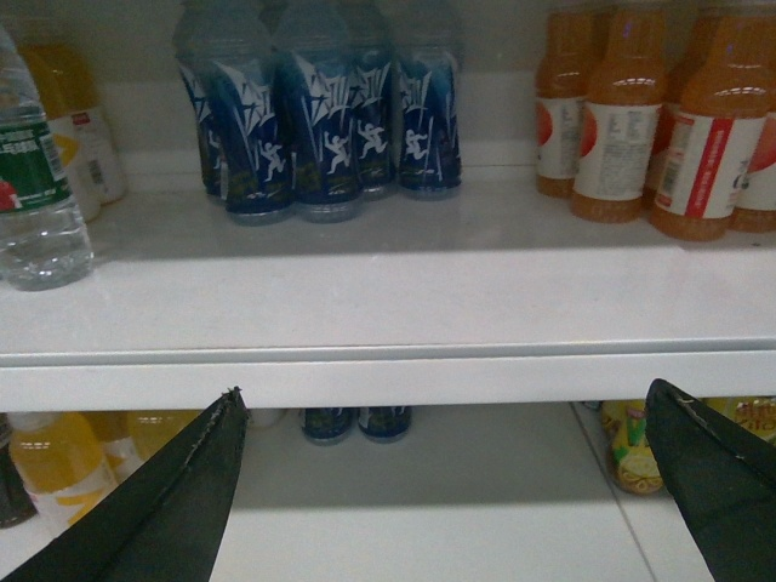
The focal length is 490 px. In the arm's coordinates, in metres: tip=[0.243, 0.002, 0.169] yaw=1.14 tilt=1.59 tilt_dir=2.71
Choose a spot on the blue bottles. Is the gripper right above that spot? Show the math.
Blue bottles: pixel (321, 115)
Going straight down, the gripper lands: below the image
Error right in the image ≈ -0.072 m
Error up in the image ≈ 0.370 m
Image right, in the arm's axes = (cos(yaw), sin(yaw)) = (cos(1.14), sin(1.14)) = (0.418, 0.909)
Image up, in the arm's axes = (-sin(yaw), cos(yaw)) = (-0.909, 0.418)
Move = error right × image right + error up × image up = -0.072 × (0.418, 0.909) + 0.370 × (-0.909, 0.418) = (-0.366, 0.089) m
Goal = tip + move = (0.243, 0.002) + (-0.366, 0.089) = (-0.123, 0.091) m
Distance to move = √((-0.366)² + 0.089²) = 0.377 m
Lined up (within 0.02 m)? 0.377 ≥ 0.02, so no
